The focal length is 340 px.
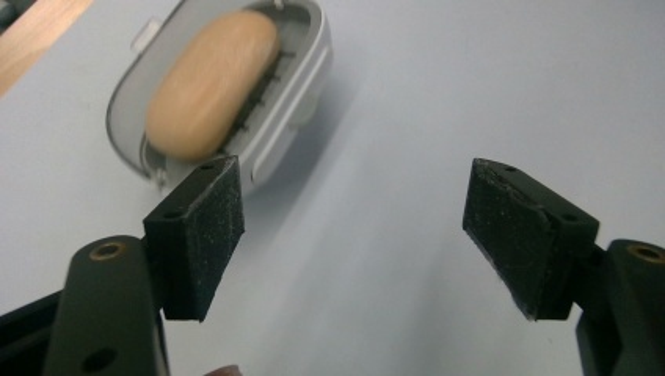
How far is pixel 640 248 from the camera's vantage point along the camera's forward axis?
6.9 cm

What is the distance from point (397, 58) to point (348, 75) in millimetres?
36

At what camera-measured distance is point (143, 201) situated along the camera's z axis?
21.0 cm

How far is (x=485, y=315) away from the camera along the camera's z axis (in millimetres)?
193

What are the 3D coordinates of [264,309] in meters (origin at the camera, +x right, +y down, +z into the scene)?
(-0.039, 0.069, 0.194)

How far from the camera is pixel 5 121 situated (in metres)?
0.22

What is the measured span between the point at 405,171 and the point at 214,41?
0.424 feet

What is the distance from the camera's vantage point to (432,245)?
20.3cm

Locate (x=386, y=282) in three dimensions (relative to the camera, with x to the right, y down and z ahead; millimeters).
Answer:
(31, 55, 198)

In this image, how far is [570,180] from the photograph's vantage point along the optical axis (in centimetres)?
21.2

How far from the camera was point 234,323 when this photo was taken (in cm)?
19.2

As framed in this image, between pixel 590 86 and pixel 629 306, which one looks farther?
pixel 590 86

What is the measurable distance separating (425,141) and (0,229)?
0.875 ft

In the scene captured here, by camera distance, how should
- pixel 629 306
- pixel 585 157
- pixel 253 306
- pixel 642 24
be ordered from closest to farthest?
pixel 629 306
pixel 253 306
pixel 585 157
pixel 642 24

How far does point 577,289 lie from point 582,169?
177 millimetres

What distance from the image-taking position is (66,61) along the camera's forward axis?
237 millimetres

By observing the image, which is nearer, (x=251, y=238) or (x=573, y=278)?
(x=573, y=278)
